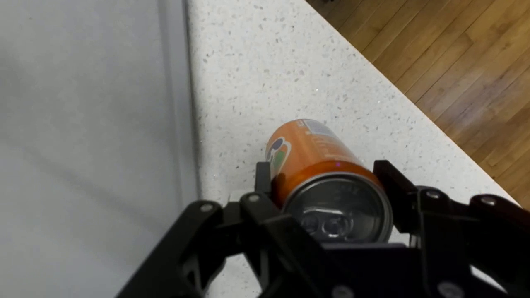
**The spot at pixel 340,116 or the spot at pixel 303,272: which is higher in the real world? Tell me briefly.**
The one that's higher is the spot at pixel 303,272.

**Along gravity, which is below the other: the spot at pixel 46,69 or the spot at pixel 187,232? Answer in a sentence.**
Of the spot at pixel 46,69 and the spot at pixel 187,232, the spot at pixel 46,69 is lower.

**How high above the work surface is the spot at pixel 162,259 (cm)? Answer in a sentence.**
Measured up from the work surface, the spot at pixel 162,259 is at 16.1 cm.

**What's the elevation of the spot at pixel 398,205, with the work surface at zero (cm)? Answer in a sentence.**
The spot at pixel 398,205 is 11.9 cm above the work surface.

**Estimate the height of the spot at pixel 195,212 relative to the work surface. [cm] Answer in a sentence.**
Relative to the work surface, the height of the spot at pixel 195,212 is 13.6 cm.

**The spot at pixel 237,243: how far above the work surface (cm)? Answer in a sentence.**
Measured up from the work surface, the spot at pixel 237,243 is at 13.6 cm.

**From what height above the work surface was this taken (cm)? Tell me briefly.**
The lens's height over the work surface is 23.5 cm.

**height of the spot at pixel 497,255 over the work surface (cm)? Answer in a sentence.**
The spot at pixel 497,255 is 14.9 cm above the work surface.

